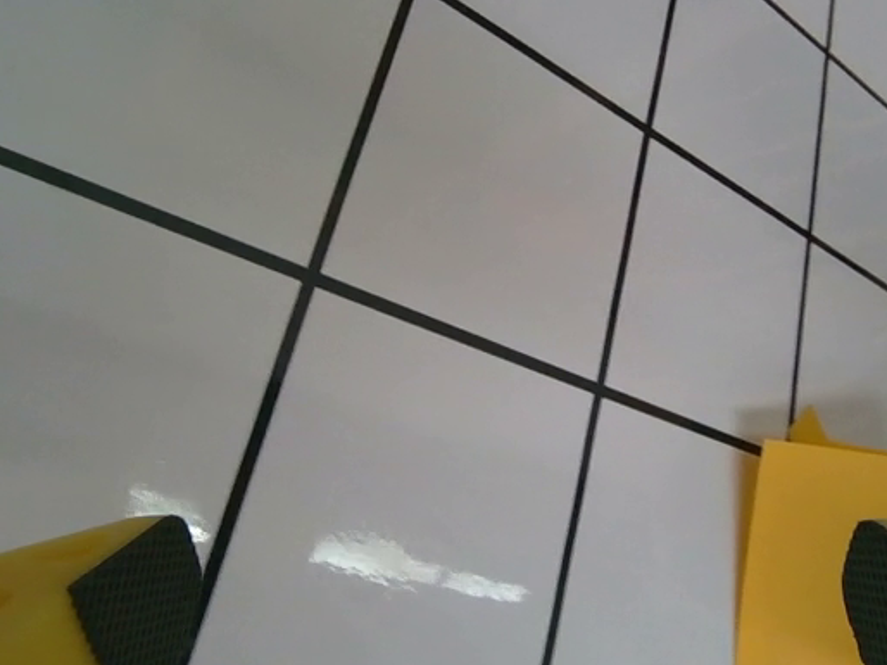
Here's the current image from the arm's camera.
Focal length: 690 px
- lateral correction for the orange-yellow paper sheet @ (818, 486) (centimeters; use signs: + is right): 11.2
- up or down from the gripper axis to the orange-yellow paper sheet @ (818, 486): down
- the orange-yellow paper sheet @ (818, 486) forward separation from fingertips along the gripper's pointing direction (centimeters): 12.6
